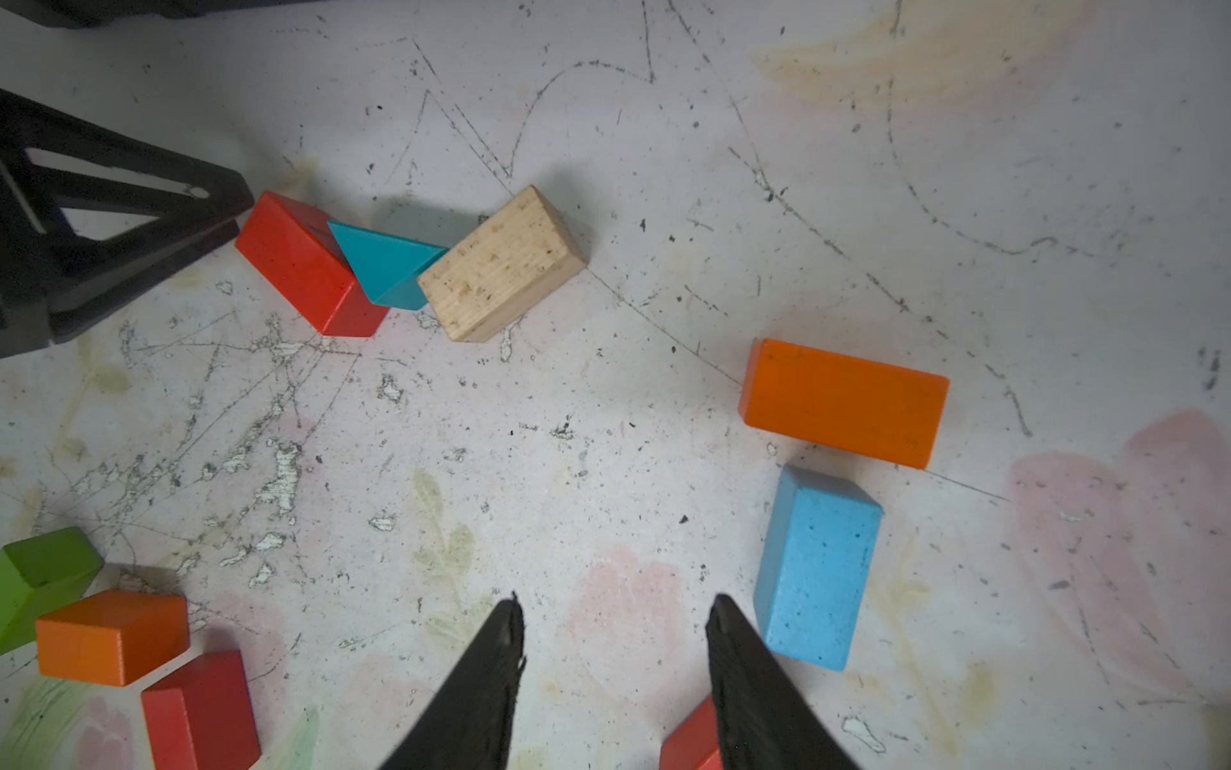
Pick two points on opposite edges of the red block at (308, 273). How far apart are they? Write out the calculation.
True size ≈ 3.2 cm
Opposite edges: (285, 297), (338, 244)
Size in pixels = √((338 − 285)² + (297 − 244)²) = 75 px
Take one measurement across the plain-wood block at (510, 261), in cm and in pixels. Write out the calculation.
True size ≈ 6.2 cm
Opposite edges: (437, 317), (562, 222)
Size in pixels = √((562 − 437)² + (317 − 222)²) = 157 px
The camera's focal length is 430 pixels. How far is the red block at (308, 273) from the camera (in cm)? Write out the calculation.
Distance = focal length × true size / size in pixels = 430 × 3.2 / 75 = 18.3 cm
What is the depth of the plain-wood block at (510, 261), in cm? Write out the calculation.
Distance = focal length × true size / size in pixels = 430 × 6.2 / 157 = 17.0 cm
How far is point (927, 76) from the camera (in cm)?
16.2
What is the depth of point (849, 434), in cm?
14.7
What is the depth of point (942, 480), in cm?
16.8
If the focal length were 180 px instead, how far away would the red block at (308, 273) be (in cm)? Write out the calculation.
Distance = focal length × true size / size in pixels = 180 × 3.2 / 75 = 7.7 cm
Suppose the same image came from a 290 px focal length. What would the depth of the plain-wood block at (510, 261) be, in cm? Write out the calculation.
Distance = focal length × true size / size in pixels = 290 × 6.2 / 157 = 11.5 cm
